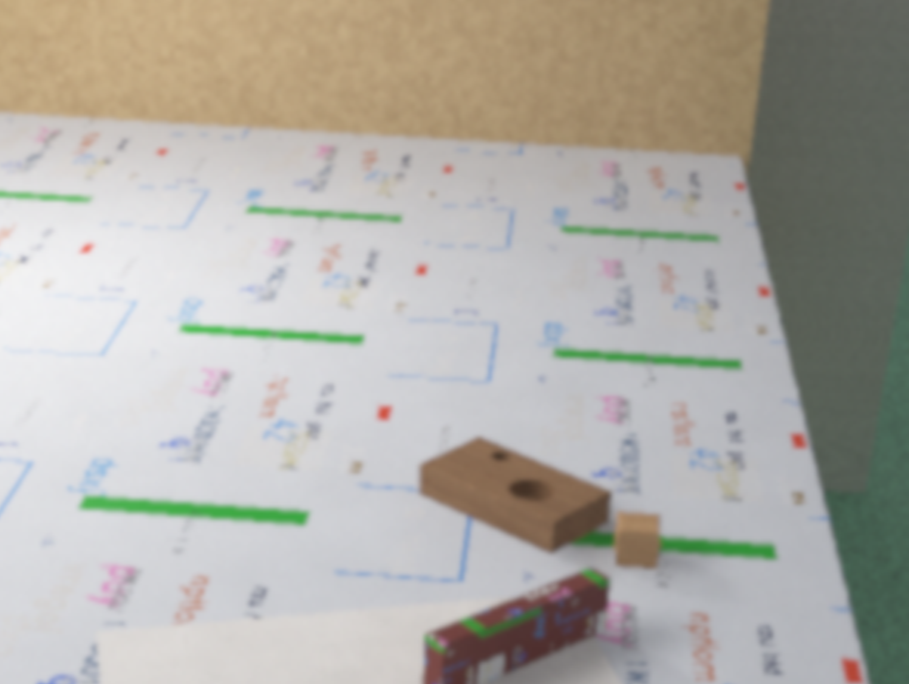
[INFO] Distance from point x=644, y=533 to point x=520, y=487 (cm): 10.7 centimetres
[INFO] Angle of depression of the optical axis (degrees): 23°
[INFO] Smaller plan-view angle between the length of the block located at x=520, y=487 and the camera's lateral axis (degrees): 41°
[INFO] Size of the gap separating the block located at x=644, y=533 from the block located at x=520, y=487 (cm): 2.3 centimetres
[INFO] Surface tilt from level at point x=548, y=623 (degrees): 89°
